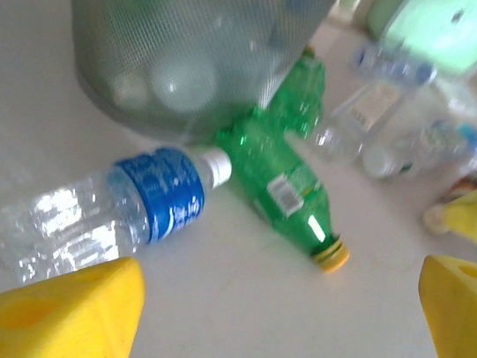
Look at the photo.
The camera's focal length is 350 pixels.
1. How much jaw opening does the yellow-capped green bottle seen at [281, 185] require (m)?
About 0.058 m across.
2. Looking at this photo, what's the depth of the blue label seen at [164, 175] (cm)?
That's 23.9 cm.
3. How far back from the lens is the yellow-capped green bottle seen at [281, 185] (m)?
Its depth is about 0.289 m.
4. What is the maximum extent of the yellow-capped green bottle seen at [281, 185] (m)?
Around 0.156 m long.
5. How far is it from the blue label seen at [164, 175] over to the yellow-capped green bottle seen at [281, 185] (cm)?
I'd say 9.7 cm.
